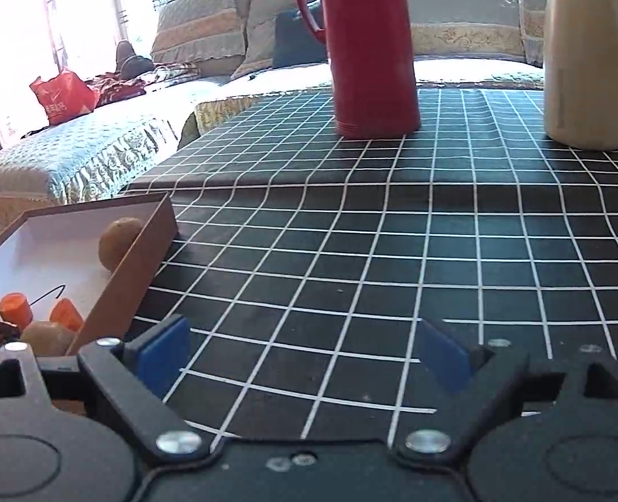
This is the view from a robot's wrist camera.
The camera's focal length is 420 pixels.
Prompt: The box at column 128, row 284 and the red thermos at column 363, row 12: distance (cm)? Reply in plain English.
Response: ~44.8 cm

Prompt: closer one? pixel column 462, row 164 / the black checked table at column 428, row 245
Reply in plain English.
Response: Going with the black checked table at column 428, row 245.

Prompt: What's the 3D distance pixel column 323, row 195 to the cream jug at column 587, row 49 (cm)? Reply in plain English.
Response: About 37.1 cm apart.

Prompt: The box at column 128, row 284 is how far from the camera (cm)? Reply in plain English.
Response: I'd estimate 31.0 cm.

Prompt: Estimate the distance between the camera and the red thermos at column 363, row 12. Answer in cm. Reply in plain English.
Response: Approximately 49.5 cm.

